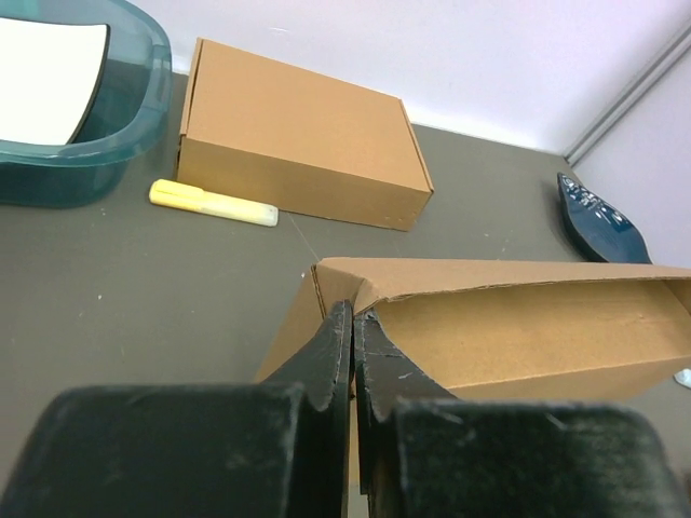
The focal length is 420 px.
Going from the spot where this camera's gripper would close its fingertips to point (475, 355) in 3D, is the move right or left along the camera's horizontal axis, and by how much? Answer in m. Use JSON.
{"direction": "right", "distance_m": 0.058}

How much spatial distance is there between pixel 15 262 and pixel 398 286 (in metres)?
0.307

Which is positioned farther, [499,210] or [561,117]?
[561,117]

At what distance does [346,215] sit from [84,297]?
0.837ft

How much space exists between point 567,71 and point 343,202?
520 mm

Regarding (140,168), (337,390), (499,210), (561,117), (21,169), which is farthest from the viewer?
(561,117)

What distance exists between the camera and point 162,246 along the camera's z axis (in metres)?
0.362

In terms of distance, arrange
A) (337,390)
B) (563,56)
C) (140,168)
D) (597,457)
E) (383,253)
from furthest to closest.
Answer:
(563,56)
(383,253)
(140,168)
(337,390)
(597,457)

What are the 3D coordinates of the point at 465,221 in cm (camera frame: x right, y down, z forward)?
(15.2, -5.0, 55.8)

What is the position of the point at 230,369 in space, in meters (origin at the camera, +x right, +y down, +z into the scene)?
(-0.092, 0.084, 0.322)

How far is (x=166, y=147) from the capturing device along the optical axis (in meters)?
0.432

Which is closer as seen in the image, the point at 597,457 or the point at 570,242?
the point at 597,457

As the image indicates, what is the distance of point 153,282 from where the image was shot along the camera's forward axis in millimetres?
340

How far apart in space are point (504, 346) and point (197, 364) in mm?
221

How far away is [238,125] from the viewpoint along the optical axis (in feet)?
1.310

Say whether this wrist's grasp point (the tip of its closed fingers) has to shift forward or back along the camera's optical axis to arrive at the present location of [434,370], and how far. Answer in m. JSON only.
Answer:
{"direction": "forward", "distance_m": 0.037}

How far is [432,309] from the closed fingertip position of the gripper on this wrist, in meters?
0.070

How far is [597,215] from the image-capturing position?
0.669 meters

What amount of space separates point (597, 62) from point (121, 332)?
2.639 ft

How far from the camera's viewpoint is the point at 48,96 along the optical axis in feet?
1.132

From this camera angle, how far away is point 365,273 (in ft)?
0.515

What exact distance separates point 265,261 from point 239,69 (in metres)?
0.222

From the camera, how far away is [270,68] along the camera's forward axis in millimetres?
480

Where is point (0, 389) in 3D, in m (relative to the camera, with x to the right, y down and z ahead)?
(-0.217, 0.080, 0.259)

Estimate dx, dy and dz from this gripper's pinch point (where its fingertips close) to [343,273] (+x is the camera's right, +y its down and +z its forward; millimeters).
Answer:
(-4, -14, 14)

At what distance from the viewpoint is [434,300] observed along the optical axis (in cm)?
20.9

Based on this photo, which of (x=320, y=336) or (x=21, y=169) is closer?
(x=320, y=336)
